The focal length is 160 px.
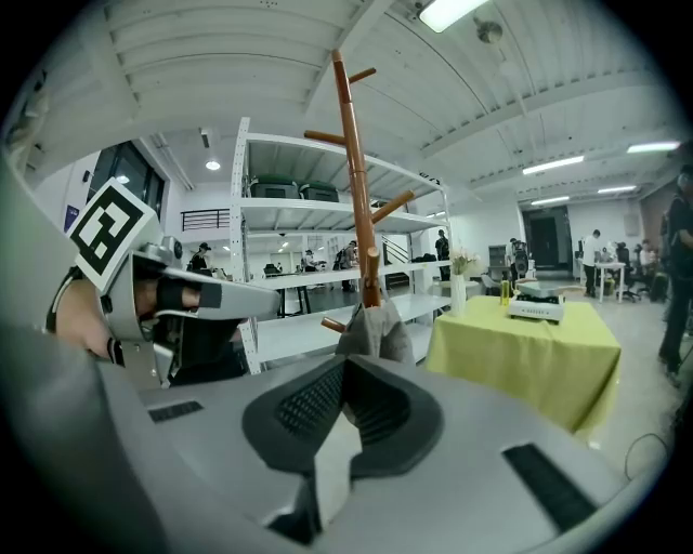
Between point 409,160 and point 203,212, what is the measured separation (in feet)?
17.991

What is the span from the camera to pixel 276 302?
0.148m

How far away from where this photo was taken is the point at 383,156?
2.072m

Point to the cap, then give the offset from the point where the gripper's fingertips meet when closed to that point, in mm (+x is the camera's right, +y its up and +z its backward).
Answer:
[381, 331], offset (54, -28, -115)

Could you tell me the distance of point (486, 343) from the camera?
1.678 feet

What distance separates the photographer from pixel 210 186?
3.654 m

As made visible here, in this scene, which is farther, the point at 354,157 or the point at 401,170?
the point at 401,170

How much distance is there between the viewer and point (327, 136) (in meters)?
0.265

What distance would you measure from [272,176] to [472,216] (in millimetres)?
4744

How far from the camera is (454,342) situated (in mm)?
640

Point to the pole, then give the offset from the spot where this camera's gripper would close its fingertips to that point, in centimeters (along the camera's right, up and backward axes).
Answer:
(357, 173), offset (2.4, 22.9, -15.2)

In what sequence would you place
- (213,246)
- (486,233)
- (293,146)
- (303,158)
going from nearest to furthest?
(293,146) → (303,158) → (486,233) → (213,246)

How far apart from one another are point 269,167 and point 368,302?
1.229 m

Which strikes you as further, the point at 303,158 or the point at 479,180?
the point at 479,180

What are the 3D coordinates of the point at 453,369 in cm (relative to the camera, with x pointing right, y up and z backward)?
(49.6, -44.9, -63.1)

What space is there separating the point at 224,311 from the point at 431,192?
80.69 inches

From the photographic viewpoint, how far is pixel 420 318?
2.000m

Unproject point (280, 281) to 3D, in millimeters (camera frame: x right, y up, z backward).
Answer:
(-320, -34, -744)

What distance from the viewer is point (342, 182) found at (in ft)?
4.398
